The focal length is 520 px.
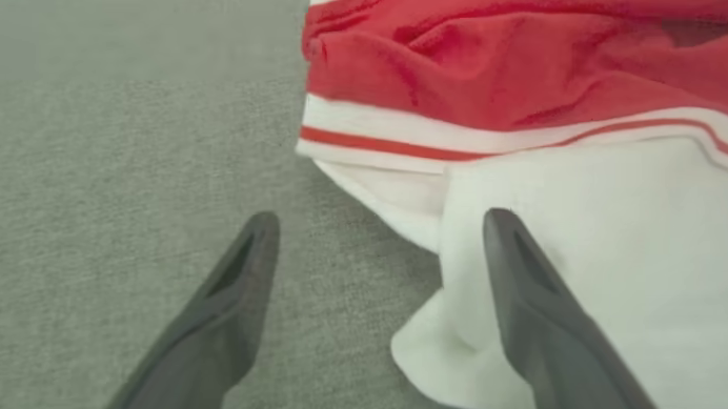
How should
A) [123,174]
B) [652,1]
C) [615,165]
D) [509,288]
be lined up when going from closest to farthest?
[509,288] < [615,165] < [652,1] < [123,174]

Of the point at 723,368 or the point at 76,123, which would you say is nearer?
the point at 723,368

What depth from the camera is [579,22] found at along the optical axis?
15.2 cm

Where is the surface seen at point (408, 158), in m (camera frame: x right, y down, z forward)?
(0.012, -0.013, 0.138)

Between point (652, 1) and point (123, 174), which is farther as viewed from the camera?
point (123, 174)

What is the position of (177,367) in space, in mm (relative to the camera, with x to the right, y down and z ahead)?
(-27, 23, 73)

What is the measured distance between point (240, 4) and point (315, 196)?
14.9 cm

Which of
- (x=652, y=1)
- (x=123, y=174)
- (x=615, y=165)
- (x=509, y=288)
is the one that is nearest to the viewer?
(x=509, y=288)

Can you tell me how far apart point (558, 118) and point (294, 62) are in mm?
119

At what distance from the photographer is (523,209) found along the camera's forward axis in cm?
12.2

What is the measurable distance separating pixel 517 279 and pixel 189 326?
53 mm

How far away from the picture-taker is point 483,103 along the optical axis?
0.14m

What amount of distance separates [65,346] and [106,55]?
6.15 inches

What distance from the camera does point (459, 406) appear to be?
0.12 m

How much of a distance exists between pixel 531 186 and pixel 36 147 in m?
0.19

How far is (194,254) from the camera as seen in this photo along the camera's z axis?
0.518 ft

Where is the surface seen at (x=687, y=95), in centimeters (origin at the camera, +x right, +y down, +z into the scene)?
(10.0, -3.4, 15.4)

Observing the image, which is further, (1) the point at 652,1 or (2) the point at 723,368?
(1) the point at 652,1

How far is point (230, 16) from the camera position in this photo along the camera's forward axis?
10.19 inches

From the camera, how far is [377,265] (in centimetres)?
15.1

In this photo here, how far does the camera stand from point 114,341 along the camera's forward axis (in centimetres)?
14.2

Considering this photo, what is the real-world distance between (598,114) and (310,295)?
98mm

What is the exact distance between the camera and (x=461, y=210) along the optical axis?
0.12 meters
